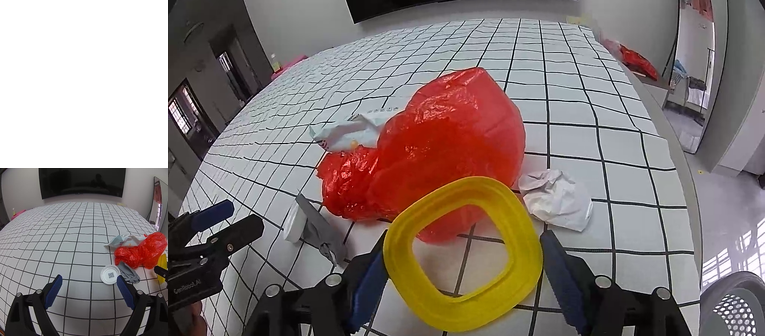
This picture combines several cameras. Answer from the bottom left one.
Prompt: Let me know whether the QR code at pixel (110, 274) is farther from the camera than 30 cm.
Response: No

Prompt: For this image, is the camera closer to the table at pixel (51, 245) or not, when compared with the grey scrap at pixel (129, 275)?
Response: No

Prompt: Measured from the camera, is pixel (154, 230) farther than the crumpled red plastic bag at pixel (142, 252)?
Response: Yes

